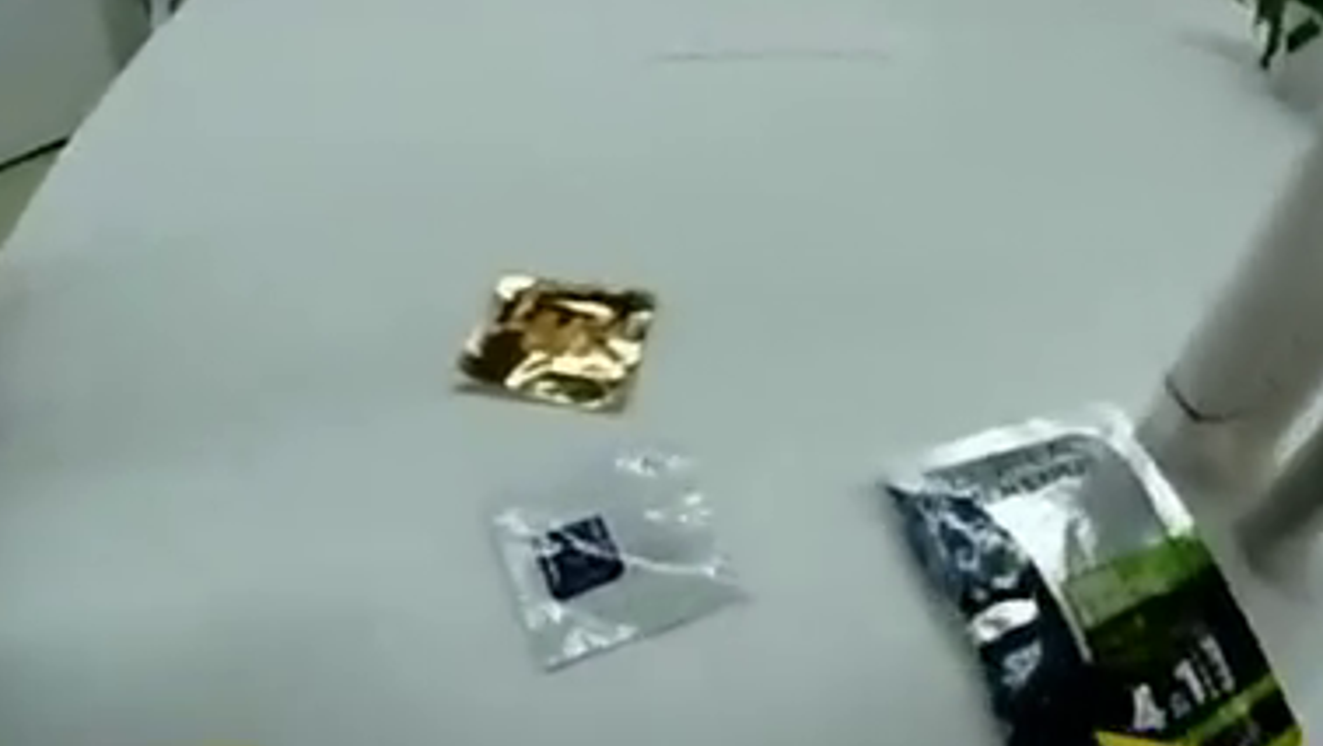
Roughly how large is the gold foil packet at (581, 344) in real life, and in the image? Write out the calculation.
True size ≈ 6.3 cm
Opposite edges: (484, 325), (642, 356)
Size in pixels = √((642 − 484)² + (356 − 325)²) = 161 px
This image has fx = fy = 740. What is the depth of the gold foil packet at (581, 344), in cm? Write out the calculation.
Distance = focal length × true size / size in pixels = 740 × 6.3 / 161 = 29.0 cm
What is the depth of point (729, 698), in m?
0.19
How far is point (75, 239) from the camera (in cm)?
32.1
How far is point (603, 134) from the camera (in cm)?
37.7
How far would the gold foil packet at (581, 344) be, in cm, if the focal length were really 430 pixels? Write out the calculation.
Distance = focal length × true size / size in pixels = 430 × 6.3 / 161 = 16.8 cm
